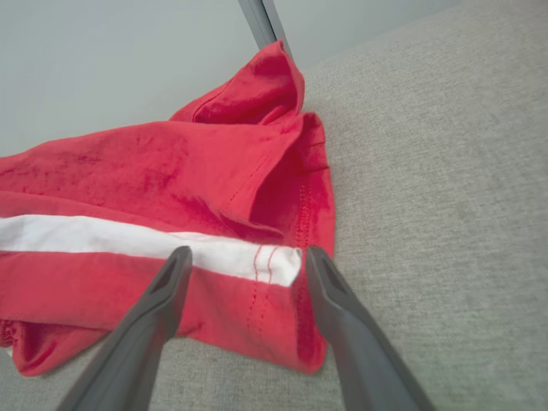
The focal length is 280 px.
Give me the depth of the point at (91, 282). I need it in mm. 136
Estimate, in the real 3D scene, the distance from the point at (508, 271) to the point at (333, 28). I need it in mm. 584
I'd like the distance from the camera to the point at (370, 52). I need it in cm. 27.3
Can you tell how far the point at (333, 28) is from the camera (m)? 0.562
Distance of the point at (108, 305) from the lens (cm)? 13.5
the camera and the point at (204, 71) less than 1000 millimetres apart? yep
